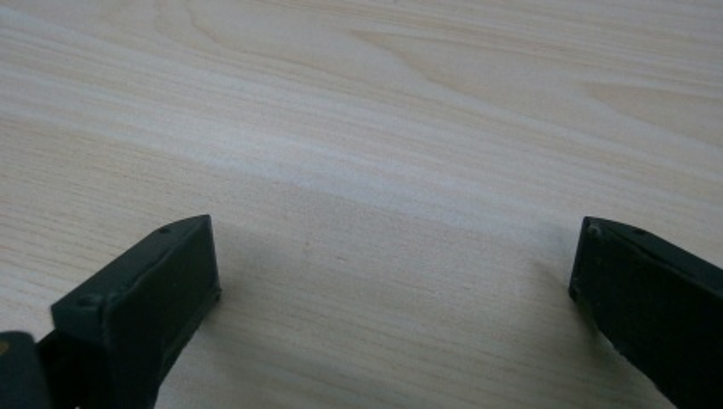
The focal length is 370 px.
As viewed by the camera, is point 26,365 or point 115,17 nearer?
point 26,365

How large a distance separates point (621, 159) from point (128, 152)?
0.518 feet

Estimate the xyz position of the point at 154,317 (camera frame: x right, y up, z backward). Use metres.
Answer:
(-0.034, -0.019, -0.061)

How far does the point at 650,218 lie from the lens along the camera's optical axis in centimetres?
11.0

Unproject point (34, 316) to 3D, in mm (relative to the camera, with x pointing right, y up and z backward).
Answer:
(-84, -29, -95)

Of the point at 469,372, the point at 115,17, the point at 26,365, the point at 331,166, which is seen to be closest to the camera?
the point at 26,365

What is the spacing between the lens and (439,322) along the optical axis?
0.095 meters

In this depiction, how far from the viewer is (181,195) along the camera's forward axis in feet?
0.363

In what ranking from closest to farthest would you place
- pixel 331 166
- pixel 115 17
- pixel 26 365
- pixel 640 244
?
pixel 26 365
pixel 640 244
pixel 331 166
pixel 115 17

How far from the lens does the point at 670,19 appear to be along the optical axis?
0.149 meters

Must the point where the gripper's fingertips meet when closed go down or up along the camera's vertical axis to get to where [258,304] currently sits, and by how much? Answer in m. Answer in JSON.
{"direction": "down", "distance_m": 0.020}

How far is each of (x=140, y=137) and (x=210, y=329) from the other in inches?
2.78

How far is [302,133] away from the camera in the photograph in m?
0.121

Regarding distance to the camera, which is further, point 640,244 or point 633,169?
point 633,169

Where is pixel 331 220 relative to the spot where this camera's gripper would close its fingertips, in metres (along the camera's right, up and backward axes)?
(-0.017, 0.002, 0.005)

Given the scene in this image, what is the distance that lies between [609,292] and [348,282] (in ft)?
0.195

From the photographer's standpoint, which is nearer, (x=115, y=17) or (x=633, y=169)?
(x=633, y=169)

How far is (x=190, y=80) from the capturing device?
13.1 centimetres

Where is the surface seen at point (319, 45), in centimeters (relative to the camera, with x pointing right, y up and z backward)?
(-1.6, 6.0, -14.0)

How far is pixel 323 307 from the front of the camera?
3.80 inches

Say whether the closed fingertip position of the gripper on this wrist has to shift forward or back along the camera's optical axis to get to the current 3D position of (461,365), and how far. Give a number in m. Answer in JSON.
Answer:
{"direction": "back", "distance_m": 0.022}

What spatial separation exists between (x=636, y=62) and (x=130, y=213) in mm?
183

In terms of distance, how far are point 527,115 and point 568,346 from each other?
74mm

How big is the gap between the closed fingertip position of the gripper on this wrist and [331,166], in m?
0.026

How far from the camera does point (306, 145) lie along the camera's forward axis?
0.390ft

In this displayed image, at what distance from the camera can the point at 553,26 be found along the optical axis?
0.480 feet

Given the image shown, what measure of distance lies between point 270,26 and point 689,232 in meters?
0.157
